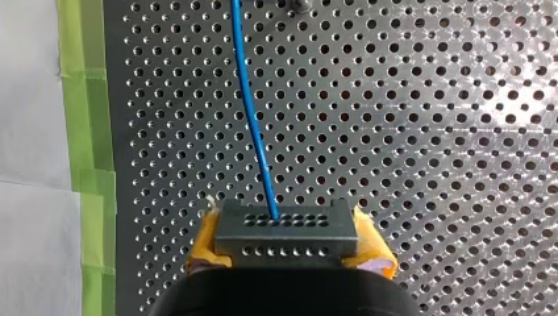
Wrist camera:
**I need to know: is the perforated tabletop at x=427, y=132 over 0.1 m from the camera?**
Yes.

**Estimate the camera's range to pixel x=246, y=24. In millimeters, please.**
About 364 mm.

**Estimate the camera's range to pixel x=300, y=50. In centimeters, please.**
About 36.7 cm.

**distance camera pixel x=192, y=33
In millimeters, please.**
About 374 mm.

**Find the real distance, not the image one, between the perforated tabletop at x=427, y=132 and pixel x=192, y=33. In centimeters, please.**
About 23.4 cm.

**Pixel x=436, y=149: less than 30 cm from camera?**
No.

